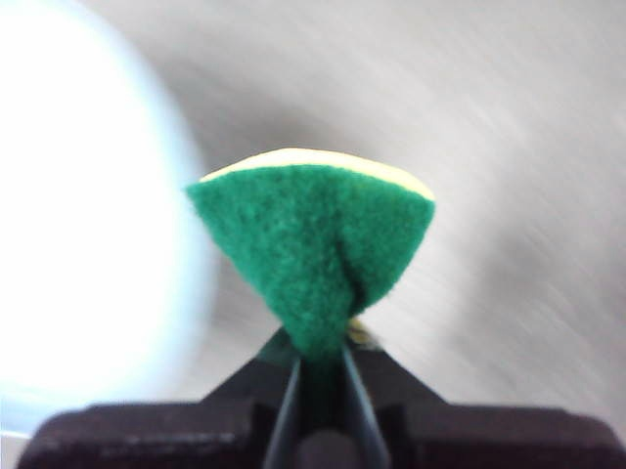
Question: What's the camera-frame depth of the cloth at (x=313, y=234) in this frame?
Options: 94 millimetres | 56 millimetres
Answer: 94 millimetres

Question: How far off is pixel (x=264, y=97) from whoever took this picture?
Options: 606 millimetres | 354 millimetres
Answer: 354 millimetres

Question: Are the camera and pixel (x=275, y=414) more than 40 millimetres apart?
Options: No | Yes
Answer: Yes

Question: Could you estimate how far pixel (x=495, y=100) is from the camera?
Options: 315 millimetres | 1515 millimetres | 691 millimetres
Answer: 315 millimetres

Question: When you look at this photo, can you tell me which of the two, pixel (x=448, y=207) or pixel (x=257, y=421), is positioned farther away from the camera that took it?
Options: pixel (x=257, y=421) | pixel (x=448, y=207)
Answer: pixel (x=448, y=207)

